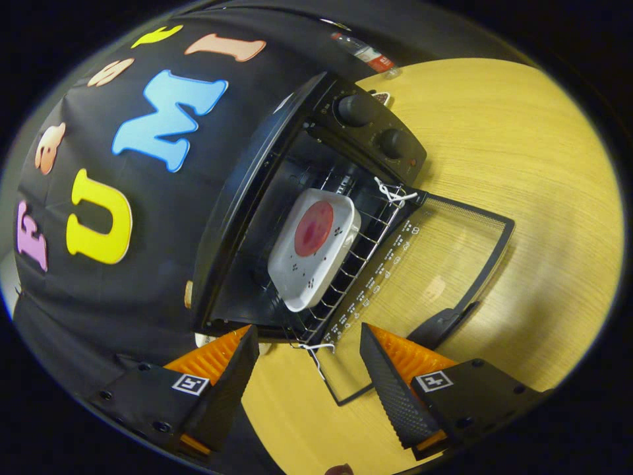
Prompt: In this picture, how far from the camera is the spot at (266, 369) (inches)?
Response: 14.7

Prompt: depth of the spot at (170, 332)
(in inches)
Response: 24.0

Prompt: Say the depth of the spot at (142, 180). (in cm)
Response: 46.1

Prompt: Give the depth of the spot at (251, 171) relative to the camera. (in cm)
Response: 15.7

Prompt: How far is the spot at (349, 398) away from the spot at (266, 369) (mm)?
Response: 243

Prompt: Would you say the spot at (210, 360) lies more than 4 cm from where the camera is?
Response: Yep.

